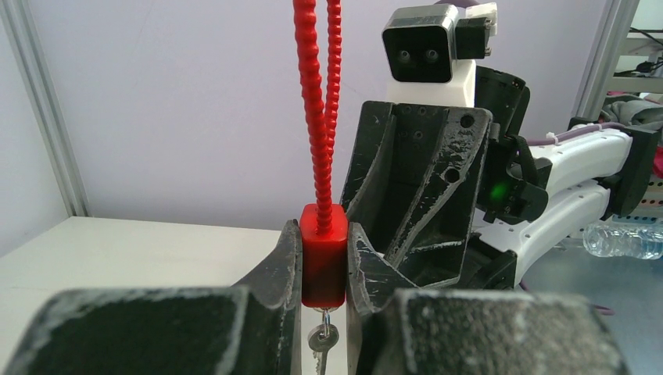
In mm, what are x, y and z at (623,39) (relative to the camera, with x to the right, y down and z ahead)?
(476, -245, 548)

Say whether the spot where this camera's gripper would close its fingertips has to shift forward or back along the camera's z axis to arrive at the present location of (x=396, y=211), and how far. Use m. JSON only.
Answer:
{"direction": "forward", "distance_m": 0.055}

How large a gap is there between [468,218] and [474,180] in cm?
2.1

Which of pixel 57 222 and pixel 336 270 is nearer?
pixel 336 270

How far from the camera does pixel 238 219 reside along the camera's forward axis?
751 mm

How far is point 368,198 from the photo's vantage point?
7.66 inches

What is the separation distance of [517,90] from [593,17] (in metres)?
0.479

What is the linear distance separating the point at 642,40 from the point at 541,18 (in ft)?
0.854

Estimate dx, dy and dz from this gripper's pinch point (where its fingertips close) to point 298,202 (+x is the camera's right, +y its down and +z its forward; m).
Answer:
(-0.074, 0.013, 0.577)

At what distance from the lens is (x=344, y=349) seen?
433mm

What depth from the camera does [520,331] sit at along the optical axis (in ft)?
0.106

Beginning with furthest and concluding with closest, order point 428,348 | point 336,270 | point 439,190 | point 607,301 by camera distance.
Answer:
point 607,301 → point 439,190 → point 336,270 → point 428,348

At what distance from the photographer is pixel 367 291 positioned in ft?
0.247

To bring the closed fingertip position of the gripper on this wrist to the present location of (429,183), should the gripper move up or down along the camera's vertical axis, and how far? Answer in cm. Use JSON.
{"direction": "up", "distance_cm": 2.0}

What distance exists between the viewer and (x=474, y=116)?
180mm

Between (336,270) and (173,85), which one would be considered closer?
(336,270)

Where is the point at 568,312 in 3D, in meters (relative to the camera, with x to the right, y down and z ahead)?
(0.024, 0.013, 0.034)

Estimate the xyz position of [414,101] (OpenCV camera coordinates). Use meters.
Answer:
(0.052, -0.056, 0.215)

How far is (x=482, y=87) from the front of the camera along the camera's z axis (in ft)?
0.813

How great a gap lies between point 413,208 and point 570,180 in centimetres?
28.1

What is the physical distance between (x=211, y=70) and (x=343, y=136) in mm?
278

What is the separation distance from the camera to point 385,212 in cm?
20.8

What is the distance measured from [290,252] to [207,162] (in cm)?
65.4

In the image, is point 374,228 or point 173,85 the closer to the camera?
point 374,228

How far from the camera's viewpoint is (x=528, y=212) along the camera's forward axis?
0.290 metres

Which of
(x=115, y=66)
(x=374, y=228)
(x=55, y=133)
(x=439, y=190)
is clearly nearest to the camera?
(x=439, y=190)

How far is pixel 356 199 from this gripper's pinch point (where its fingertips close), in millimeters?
42
